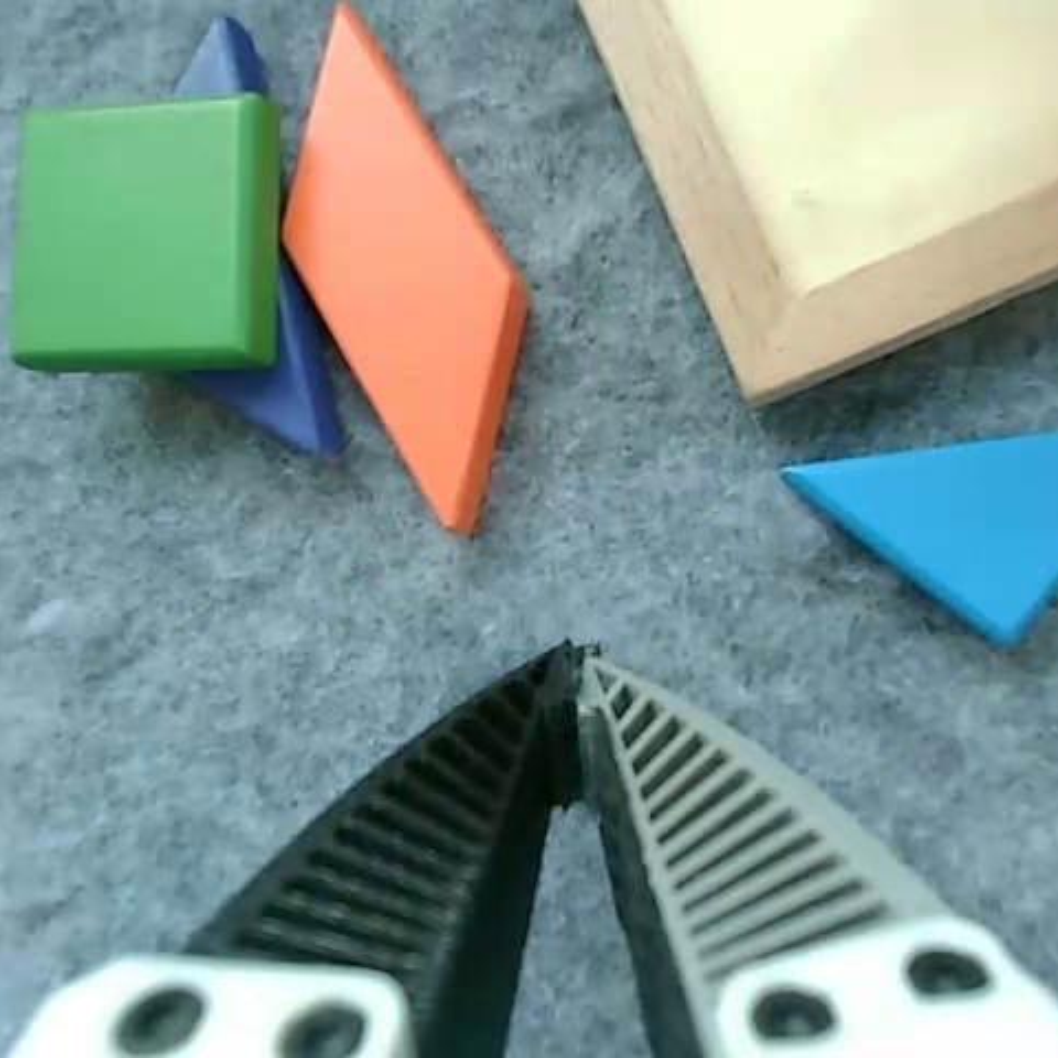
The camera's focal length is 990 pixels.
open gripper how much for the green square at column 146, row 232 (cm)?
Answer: 3.5 centimetres
